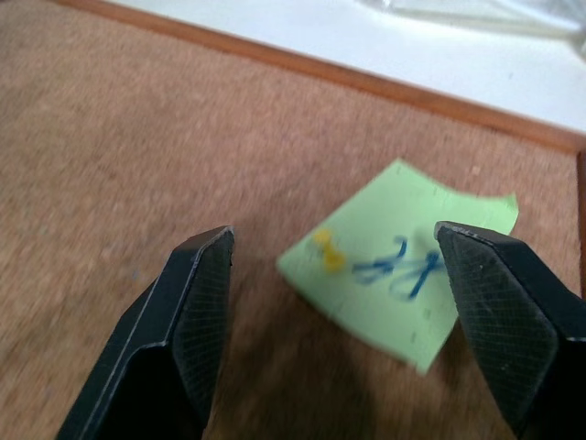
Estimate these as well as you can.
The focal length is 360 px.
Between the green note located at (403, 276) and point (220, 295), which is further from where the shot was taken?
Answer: My answer is the green note located at (403, 276).
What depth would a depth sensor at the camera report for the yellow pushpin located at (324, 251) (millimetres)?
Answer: That's 116 mm.
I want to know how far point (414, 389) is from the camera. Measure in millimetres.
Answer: Depth: 91 mm.
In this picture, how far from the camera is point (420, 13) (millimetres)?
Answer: Point (420, 13) sits about 284 mm away.
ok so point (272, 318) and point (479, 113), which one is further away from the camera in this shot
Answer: Probably point (479, 113).
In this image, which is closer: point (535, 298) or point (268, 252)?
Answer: Point (535, 298) is closer.
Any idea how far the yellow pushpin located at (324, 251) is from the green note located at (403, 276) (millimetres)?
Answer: Close to 25 mm.
